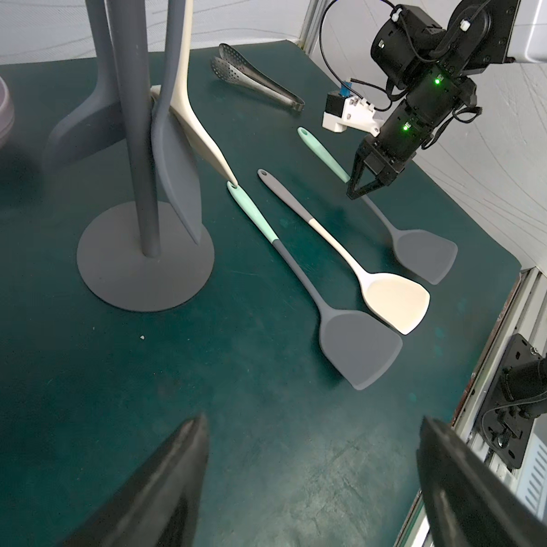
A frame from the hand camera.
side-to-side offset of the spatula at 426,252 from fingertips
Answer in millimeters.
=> Right 184 mm.
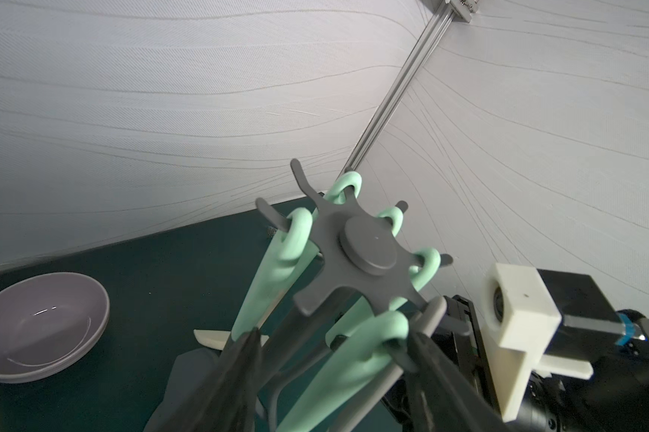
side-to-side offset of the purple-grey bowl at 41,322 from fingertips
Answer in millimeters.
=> Left 369 mm.
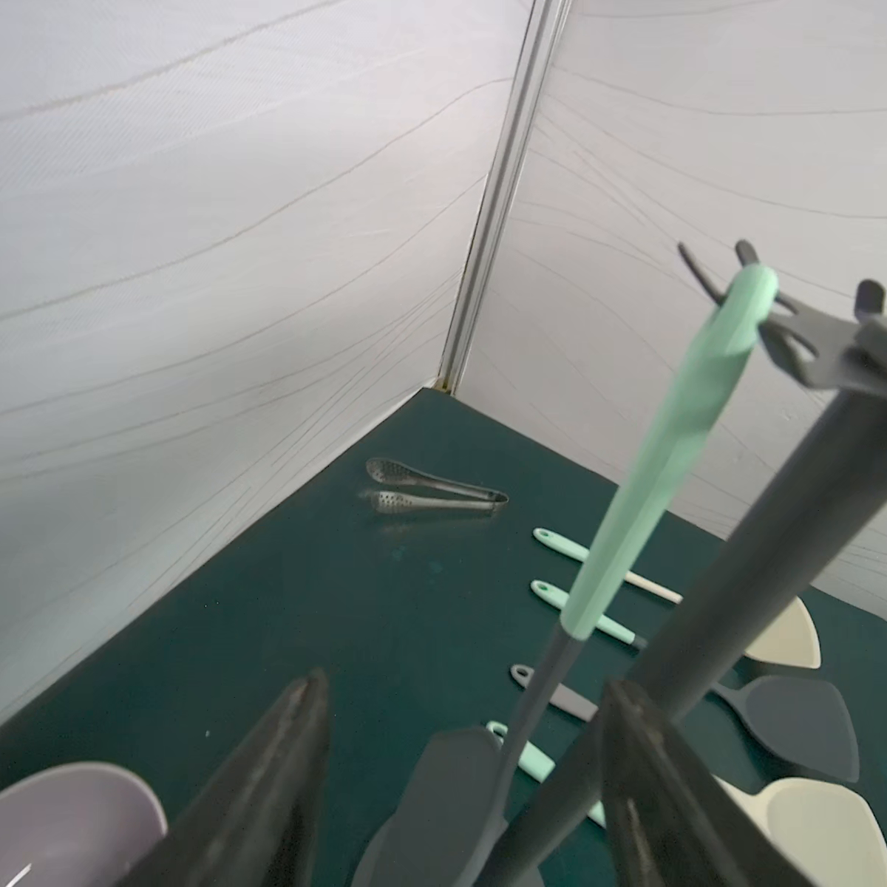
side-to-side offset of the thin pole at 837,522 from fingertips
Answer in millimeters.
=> Right 74 mm.
